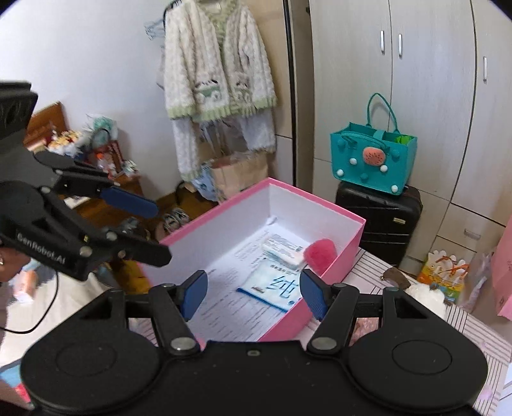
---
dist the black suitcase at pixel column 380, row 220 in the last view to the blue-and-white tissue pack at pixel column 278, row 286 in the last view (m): 0.65
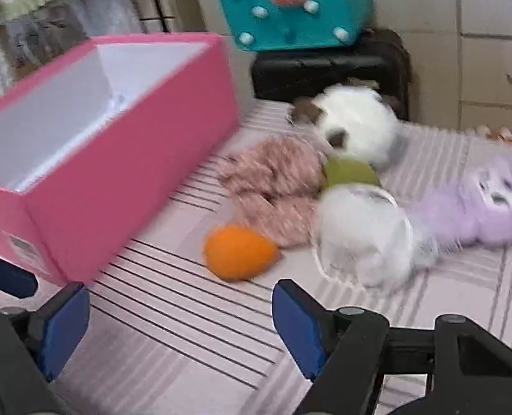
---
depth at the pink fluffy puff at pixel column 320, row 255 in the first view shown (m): 0.39
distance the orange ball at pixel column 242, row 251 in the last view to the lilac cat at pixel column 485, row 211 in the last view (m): 0.19
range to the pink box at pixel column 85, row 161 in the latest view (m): 0.34
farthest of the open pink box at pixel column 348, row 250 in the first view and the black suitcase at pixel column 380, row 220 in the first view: black suitcase
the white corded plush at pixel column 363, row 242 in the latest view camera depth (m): 0.31
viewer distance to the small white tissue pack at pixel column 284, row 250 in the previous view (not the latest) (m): 0.42
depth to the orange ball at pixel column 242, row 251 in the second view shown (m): 0.34
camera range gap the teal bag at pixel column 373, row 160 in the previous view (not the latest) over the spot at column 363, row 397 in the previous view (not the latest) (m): 0.70
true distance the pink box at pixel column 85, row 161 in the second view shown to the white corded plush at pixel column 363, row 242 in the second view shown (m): 0.21
